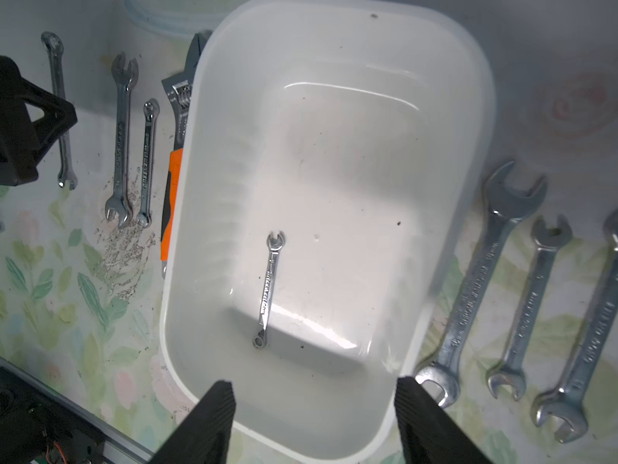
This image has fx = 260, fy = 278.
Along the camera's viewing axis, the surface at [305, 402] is 199 mm out.
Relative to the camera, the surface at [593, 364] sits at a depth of 174 mm.
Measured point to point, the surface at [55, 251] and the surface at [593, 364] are 507 mm apart.
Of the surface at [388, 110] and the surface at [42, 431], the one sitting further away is the surface at [42, 431].
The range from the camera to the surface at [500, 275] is 185 mm.
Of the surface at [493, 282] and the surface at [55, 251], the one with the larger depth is the surface at [55, 251].
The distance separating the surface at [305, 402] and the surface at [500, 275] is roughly 167 mm.
